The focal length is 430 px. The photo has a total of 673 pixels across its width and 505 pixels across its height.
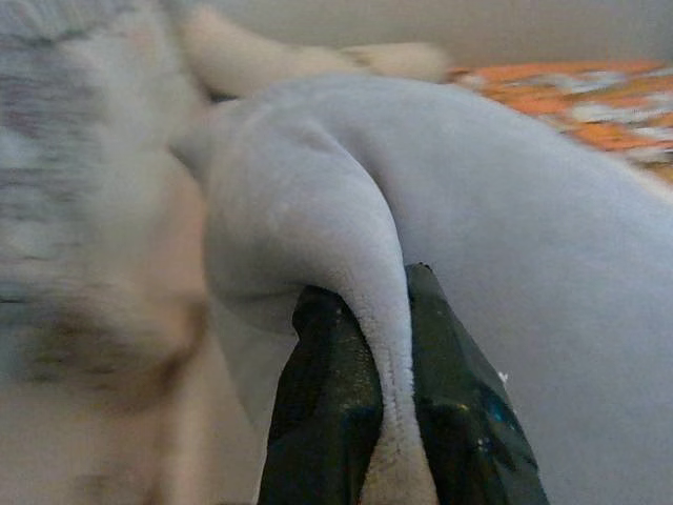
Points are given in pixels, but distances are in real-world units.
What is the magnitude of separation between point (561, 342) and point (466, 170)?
0.050 m

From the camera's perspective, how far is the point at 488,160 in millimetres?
120

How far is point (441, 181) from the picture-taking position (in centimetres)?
11.2

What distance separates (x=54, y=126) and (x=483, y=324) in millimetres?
307

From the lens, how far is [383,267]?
7.1cm

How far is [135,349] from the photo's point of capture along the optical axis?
1.002 ft

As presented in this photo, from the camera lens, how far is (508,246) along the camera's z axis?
10.5 cm

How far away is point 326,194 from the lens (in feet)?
0.279

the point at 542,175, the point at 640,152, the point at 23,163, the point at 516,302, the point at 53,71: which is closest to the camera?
the point at 516,302

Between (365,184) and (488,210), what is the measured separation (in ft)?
0.125

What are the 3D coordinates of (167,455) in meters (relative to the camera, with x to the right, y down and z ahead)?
(-0.130, 0.152, 0.326)

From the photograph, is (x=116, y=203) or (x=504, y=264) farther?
(x=116, y=203)

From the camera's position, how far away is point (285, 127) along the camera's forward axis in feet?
0.413

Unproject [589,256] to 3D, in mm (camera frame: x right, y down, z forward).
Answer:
(61, 0, 105)

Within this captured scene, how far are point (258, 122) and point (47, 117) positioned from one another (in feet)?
0.729

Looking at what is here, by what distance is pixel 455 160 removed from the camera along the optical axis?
0.118m

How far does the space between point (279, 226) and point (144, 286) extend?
1.056 feet

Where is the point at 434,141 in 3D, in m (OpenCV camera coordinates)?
(0.027, -0.032, 0.121)

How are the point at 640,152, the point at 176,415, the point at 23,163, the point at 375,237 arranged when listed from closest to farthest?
the point at 375,237
the point at 23,163
the point at 176,415
the point at 640,152

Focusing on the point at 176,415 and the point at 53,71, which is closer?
the point at 53,71

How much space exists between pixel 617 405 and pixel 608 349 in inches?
0.45

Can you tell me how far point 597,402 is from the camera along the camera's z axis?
3.27 inches

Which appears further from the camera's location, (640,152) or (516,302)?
(640,152)
